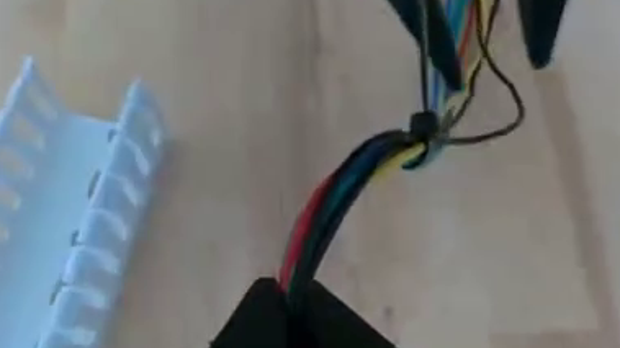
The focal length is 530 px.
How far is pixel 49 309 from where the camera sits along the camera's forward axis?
201 millimetres

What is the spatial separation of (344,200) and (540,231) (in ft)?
0.497

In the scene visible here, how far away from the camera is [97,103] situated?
24.0cm

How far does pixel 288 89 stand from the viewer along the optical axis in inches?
9.74

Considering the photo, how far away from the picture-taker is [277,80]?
0.249m

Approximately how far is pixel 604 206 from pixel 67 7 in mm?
262

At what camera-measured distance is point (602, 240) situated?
0.226 metres

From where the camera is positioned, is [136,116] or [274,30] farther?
[274,30]

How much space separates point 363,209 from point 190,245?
0.243 ft

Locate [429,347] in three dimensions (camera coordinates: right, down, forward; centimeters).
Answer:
(4.5, 6.7, 20.6)

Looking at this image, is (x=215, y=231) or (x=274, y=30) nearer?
(x=215, y=231)

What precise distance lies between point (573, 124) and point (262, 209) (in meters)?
0.140

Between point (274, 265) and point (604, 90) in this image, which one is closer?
point (274, 265)

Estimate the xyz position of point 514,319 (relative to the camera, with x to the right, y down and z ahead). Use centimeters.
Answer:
(7.8, 5.7, 21.2)

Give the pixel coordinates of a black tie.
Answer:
(422, 129)

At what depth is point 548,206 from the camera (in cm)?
23.1

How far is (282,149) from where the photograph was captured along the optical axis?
235mm

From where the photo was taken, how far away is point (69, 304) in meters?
0.164
